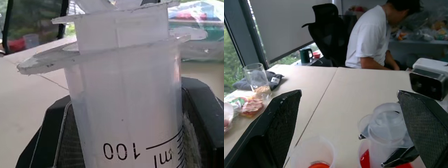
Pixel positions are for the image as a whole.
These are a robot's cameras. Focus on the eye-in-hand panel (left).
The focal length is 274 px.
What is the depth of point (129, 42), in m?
0.070
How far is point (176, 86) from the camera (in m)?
0.078
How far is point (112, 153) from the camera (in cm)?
7.7
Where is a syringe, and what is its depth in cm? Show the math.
Location: (123, 128)
Edges: (18, 69), (179, 68)
Size in the image = √((179 - 18)² + (69 - 68)²) = 161 px
True size ≈ 4.4 cm
Depth = focal length · true size / size in the image = 274 · 4.4 / 161 = 7.5 cm
